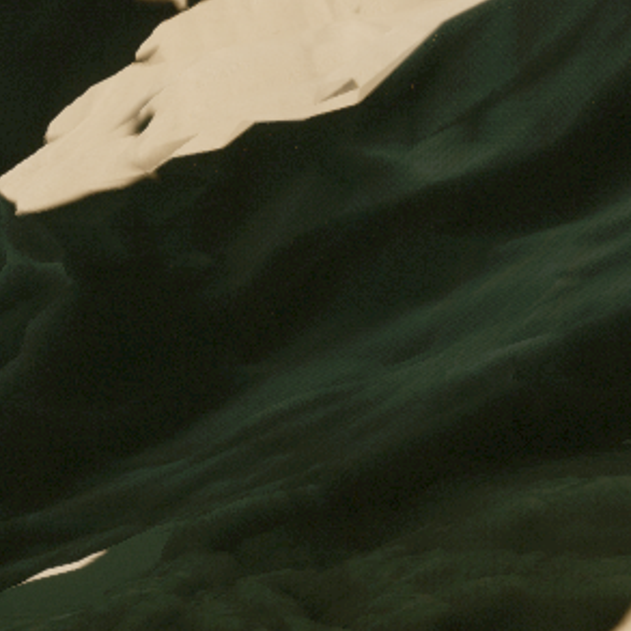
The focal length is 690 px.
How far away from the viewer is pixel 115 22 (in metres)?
9.56

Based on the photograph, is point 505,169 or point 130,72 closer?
point 505,169

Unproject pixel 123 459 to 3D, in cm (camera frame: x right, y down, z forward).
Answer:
(-184, 134, 658)

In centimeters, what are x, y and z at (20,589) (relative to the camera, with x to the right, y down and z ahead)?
(-2896, 2637, 6770)

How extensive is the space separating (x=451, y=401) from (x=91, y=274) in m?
9.68

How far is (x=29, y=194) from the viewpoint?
538 centimetres

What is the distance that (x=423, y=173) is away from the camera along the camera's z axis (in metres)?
6.17

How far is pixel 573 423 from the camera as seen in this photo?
1448 centimetres

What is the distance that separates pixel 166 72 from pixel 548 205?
4465mm

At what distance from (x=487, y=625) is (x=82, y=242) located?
6.19 m

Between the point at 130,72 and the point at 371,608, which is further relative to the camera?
the point at 371,608

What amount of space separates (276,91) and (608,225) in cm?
459

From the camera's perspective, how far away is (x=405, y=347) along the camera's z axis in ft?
28.3

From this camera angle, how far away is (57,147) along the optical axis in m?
6.98

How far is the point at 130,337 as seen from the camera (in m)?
5.83

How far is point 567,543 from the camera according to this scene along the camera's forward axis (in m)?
9.87

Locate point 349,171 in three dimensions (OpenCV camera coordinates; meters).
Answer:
(0.24, -1.13, 5.38)

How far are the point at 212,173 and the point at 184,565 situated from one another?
39.1ft

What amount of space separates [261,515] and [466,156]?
466 inches

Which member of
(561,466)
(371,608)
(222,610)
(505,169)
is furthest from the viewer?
(561,466)

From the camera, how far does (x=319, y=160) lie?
506cm

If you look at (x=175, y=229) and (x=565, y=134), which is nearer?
(x=175, y=229)

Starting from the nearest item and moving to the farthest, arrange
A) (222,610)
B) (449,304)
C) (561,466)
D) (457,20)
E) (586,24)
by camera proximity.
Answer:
1. (457,20)
2. (586,24)
3. (449,304)
4. (222,610)
5. (561,466)
